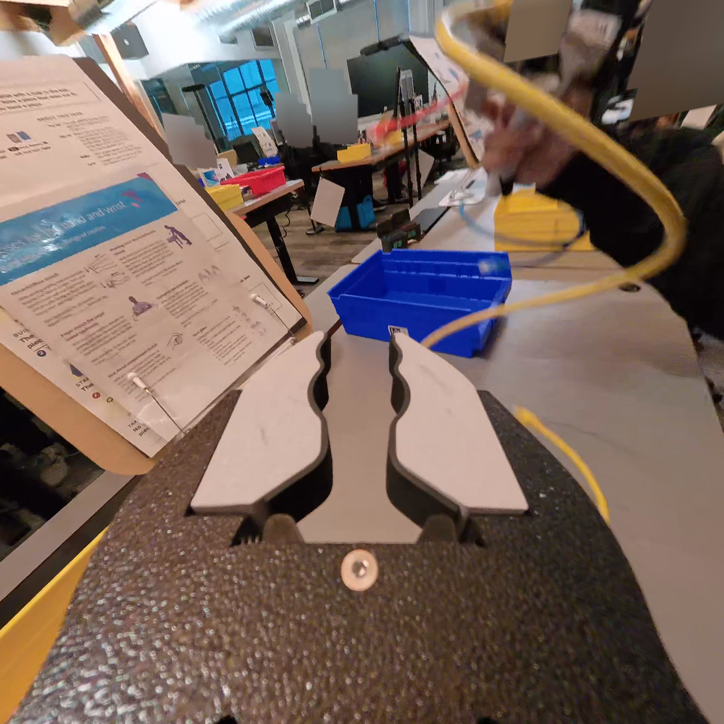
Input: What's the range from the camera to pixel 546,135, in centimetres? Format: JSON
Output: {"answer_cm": 28.2}
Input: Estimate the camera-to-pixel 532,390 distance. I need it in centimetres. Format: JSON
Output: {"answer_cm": 44.0}
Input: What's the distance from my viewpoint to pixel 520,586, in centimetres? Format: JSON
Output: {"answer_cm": 4.7}
